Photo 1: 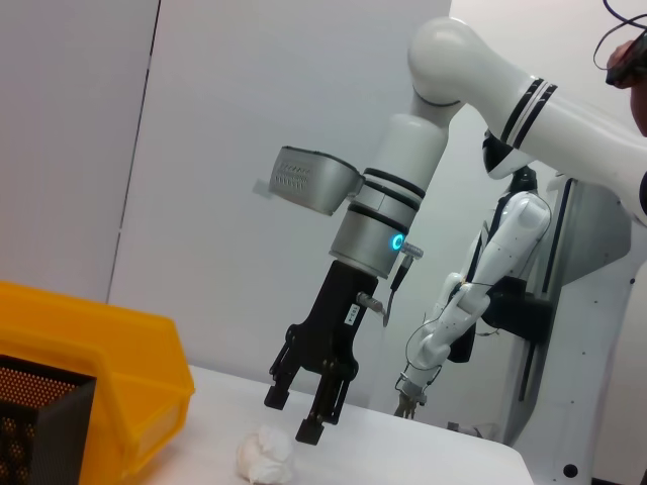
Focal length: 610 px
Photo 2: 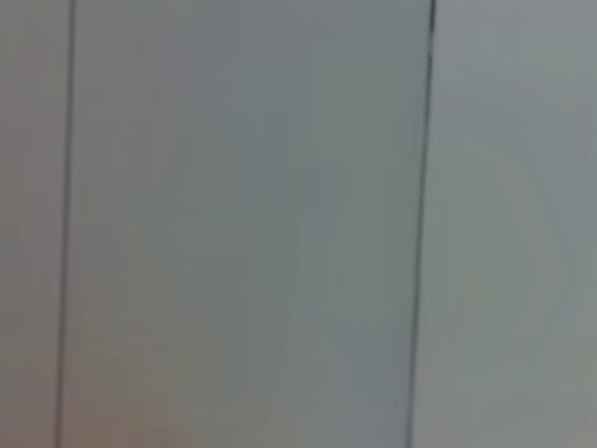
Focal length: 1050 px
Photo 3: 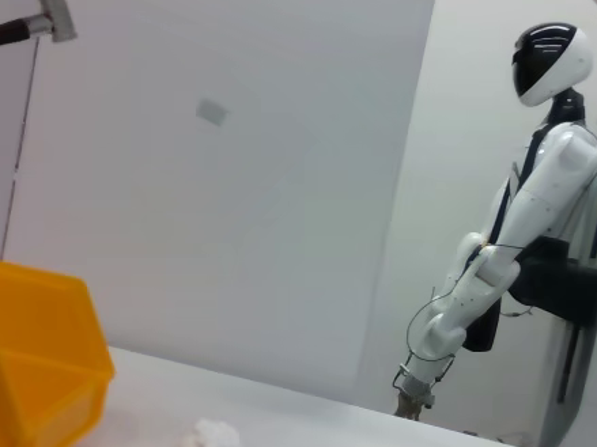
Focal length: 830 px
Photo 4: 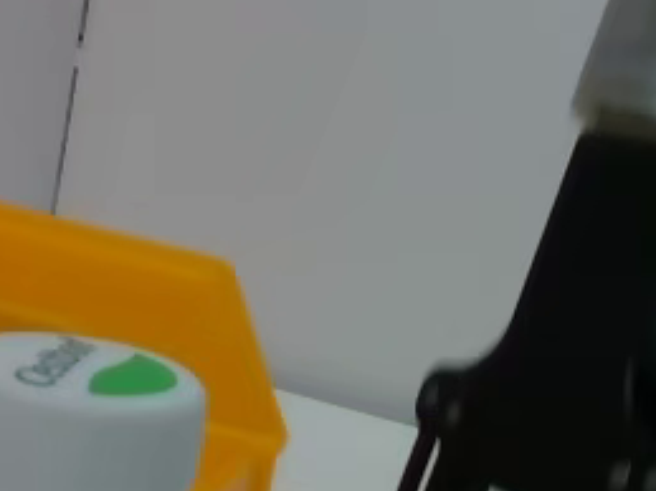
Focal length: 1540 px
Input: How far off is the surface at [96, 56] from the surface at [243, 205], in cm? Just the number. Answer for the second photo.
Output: 14.0
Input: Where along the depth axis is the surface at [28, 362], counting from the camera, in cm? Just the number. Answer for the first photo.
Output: 41.3
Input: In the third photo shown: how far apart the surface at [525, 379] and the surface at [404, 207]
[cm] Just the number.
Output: 57.7
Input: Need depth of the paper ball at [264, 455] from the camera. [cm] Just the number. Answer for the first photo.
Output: 54.0
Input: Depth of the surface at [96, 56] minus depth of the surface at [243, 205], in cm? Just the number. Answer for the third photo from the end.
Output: -10.6
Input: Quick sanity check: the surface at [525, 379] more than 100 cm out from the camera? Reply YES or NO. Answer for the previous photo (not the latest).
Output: YES
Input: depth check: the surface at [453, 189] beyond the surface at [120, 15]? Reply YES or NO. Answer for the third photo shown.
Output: YES
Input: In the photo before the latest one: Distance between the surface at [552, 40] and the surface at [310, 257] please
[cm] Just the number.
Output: 128.2
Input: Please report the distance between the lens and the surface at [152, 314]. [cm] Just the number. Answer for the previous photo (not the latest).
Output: 84.2
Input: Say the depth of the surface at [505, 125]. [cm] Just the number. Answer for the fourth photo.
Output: 79.2
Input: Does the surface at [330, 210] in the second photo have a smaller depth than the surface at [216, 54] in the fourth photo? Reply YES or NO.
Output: YES
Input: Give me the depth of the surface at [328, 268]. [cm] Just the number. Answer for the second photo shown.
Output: 69.5
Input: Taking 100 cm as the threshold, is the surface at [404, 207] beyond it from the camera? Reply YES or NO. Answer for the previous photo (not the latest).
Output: YES
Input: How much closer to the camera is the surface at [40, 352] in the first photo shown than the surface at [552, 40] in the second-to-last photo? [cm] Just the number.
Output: 144.1
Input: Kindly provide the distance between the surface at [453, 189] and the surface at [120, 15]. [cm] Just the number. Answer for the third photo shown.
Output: 164.4
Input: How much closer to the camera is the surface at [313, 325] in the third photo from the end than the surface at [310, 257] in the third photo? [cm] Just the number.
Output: 13.7
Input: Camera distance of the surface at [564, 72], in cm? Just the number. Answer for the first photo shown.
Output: 228.4
